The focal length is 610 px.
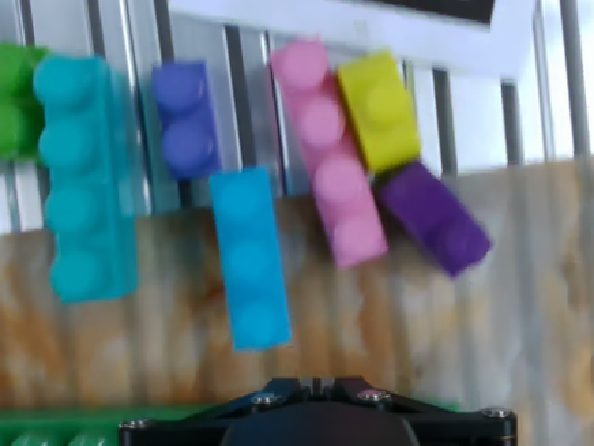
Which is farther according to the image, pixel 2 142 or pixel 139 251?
pixel 139 251

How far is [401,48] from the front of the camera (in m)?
0.366

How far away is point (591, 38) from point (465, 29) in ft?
0.252

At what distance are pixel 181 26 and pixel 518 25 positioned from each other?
0.656 feet

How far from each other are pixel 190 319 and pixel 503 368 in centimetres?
19.4

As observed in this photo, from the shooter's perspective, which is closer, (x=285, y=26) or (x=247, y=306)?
(x=247, y=306)

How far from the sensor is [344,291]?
0.374 m

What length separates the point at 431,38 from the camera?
366 millimetres

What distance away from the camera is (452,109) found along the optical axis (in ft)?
1.210

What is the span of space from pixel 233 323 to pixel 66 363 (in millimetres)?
122

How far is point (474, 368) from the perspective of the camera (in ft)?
1.226

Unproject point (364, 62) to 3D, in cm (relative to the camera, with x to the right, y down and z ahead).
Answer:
(3.7, -8.8, 33.9)

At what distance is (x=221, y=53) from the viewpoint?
1.215 feet

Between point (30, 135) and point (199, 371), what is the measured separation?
166 millimetres

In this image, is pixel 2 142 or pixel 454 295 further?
pixel 454 295

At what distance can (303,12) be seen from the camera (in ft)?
1.200

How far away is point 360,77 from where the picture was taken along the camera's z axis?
333 millimetres

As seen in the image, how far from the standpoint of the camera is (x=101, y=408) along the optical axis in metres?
0.375

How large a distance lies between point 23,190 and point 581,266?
0.339 meters

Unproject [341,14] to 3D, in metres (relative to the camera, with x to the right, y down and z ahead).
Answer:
(0.026, -0.123, 0.366)

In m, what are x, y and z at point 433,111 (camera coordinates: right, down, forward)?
(0.083, -0.067, 0.369)
